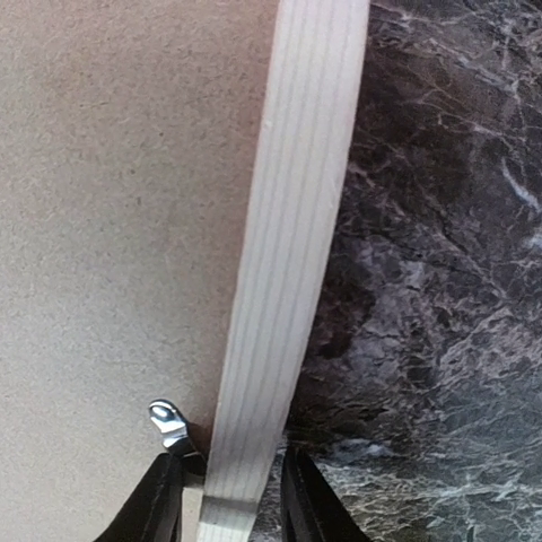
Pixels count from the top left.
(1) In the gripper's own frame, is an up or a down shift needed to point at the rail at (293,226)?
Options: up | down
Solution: up
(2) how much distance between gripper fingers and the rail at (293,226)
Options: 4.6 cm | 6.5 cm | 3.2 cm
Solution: 6.5 cm
